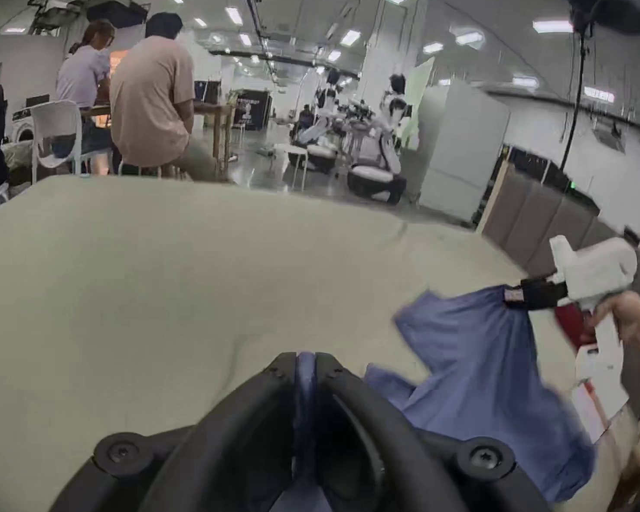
Q: Judging by depth only, is point x=128, y=242 nearer to the viewer than point x=434, y=295?
Options: No | Yes
A: Yes
Q: Estimate the camera's range to point x=456, y=97.
Options: 43.1 inches | 381.0 inches | 89.2 inches | 184.3 inches
A: 89.2 inches
Q: For the log: distance between point x=205, y=325 and point x=456, y=97?
Options: 63.2 inches | 130.3 inches | 30.6 inches | 268.7 inches
A: 130.3 inches
Q: Estimate, in the real 3D scene, the distance from point x=128, y=242 to point x=501, y=179.
Options: 53.8 inches | 27.4 inches | 13.9 inches
A: 53.8 inches
Q: depth check: point x=277, y=157 vs point x=501, y=179, which is farther
Options: point x=501, y=179 | point x=277, y=157
A: point x=277, y=157
Q: If you measured straight from point x=434, y=295 to point x=192, y=193 with a ruler, what would you get?
Options: 27.5 inches | 16.4 inches
A: 27.5 inches
Q: Distance from camera: which is greater, point x=192, y=193 or point x=205, y=325?
Options: point x=192, y=193 | point x=205, y=325
A: point x=192, y=193
